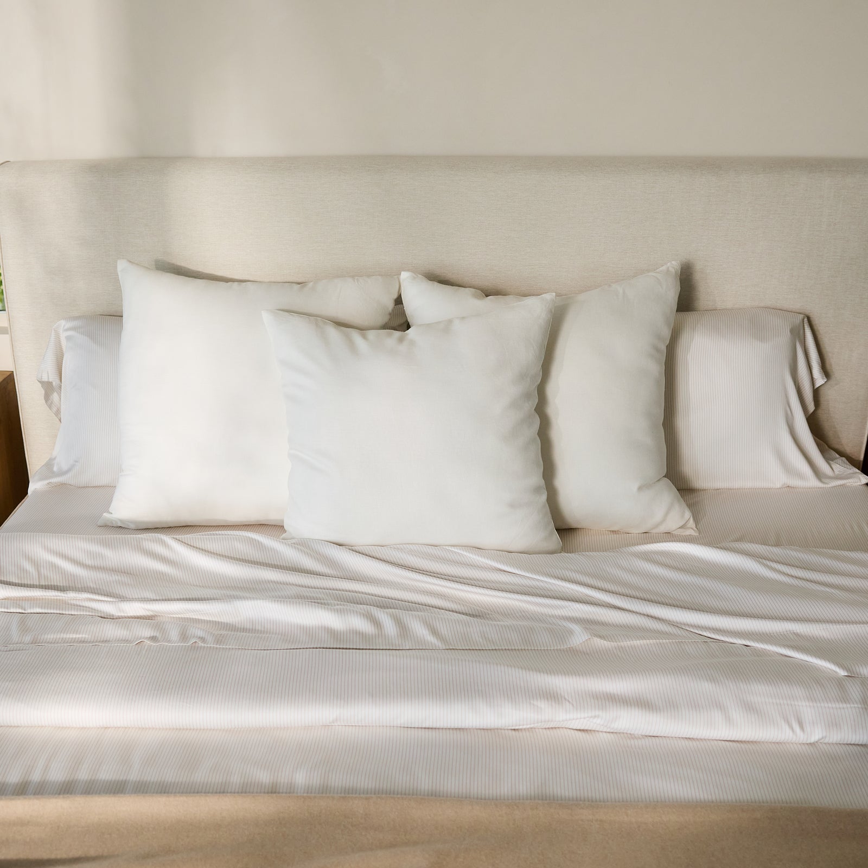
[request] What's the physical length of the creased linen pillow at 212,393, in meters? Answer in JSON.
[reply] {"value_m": 0.56}
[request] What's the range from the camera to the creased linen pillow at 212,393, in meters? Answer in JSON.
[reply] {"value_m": 2.61}
